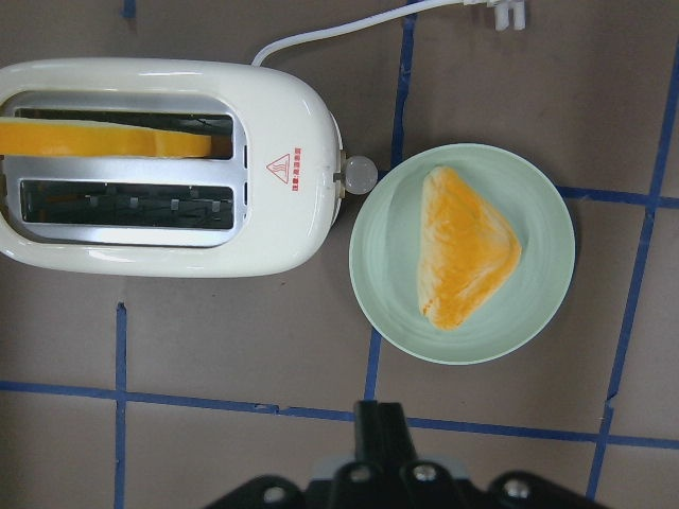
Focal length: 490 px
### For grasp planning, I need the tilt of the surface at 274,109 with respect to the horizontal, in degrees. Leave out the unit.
5

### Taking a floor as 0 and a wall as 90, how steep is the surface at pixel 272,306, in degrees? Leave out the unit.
0

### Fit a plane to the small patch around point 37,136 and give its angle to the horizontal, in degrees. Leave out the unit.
7

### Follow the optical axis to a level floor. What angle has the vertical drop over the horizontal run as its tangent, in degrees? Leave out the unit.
79

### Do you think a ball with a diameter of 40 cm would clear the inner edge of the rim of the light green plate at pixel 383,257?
nope

